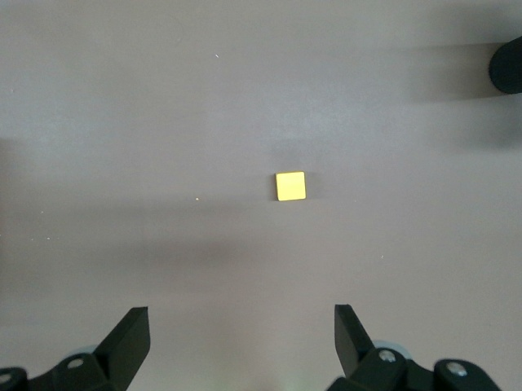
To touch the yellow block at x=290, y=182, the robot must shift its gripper 3 in to the right, 1 in up and 17 in forward.
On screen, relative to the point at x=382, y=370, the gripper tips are higher.
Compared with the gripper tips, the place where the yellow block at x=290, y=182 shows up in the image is higher.
